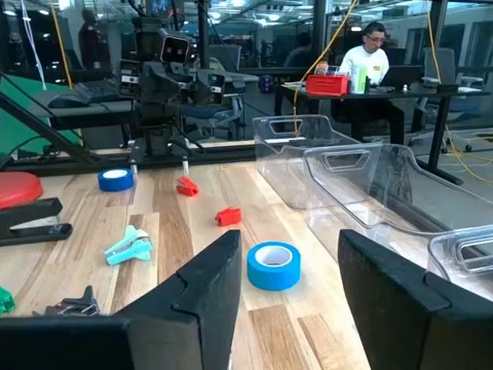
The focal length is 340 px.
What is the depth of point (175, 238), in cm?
46.1
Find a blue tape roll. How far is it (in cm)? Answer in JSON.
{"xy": [273, 256], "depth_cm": 38.4}
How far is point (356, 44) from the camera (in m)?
2.962
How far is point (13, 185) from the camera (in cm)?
57.0
